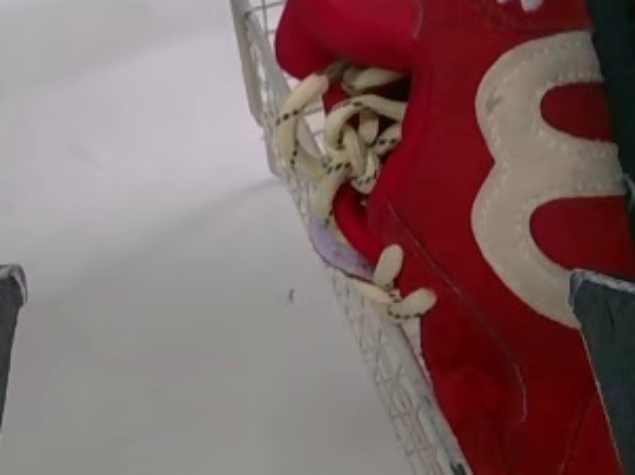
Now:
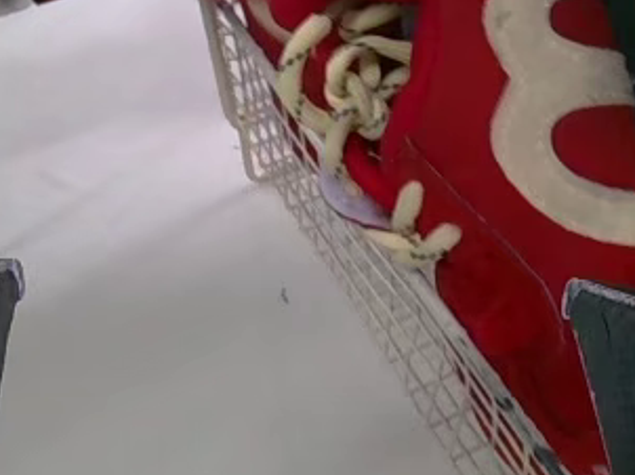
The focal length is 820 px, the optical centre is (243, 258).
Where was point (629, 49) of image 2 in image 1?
[625, 138]
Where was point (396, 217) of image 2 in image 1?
[377, 274]
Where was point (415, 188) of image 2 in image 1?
[396, 251]
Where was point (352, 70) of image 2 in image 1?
[350, 124]
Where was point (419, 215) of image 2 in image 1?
[398, 276]
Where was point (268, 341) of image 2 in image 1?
[267, 342]
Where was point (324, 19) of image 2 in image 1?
[322, 79]
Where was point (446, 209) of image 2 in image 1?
[424, 275]
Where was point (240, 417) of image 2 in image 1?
[232, 414]
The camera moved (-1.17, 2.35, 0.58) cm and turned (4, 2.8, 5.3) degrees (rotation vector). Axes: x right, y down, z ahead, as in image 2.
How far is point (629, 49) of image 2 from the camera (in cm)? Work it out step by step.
Same point in image 1: (625, 138)
Lens distortion: small
Without the rotation = (625, 138) rotated by (-4, -2.8, -5.3) degrees = (565, 166)
Disparity in y = 166 - 49 = 117 px
Pixels from centre = 166 - 258 = -92 px
Depth = (focal length * move down - pixels from centre * move ahead) / disparity = (820 * 2.35 - (-92) * 0.58) / 117 = (1927 - (-53.36)) / 117 = 1980.36 / 117 = 16.9 cm
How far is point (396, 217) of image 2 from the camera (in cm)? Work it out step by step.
Same point in image 1: (377, 274)
Lens distortion: small
Without the rotation = (377, 274) rotated by (-4, -2.8, -5.3) degrees = (340, 320)
Disparity in y = 320 - 217 = 103 px
Pixels from centre = 320 - 258 = 62 px
Depth = (focal length * move down - pixels from centre * move ahead) / disparity = (820 * 2.35 - 62 * 0.58) / 103 = (1927 - 35.96) / 103 = 1891.04 / 103 = 18.4 cm
